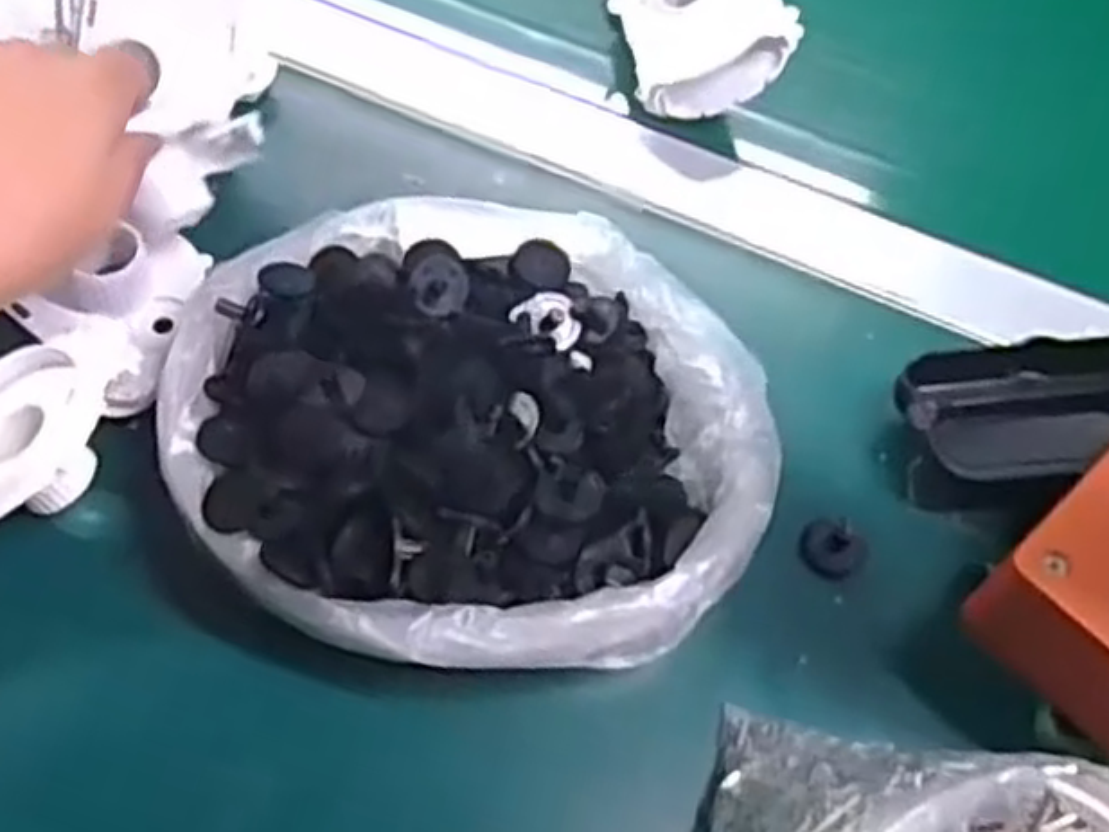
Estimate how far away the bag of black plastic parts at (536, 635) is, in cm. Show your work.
Edges: (156, 438), (781, 438)
Real size ≈ 21.1 cm
Size in pixels = 781 - 156 = 625 px
Focal length ≈ 1240 px
Distance from the camera = focal length · real size / size in pixels = 1240 · 21.1 / 625 = 41.9 cm
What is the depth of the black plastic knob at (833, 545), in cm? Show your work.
Edges: (798, 549), (868, 549)
Real size ≈ 2.4 cm
Size in pixels = 868 - 798 = 70 px
Distance from the camera = focal length · real size / size in pixels = 1240 · 2.4 / 70 = 42.5 cm
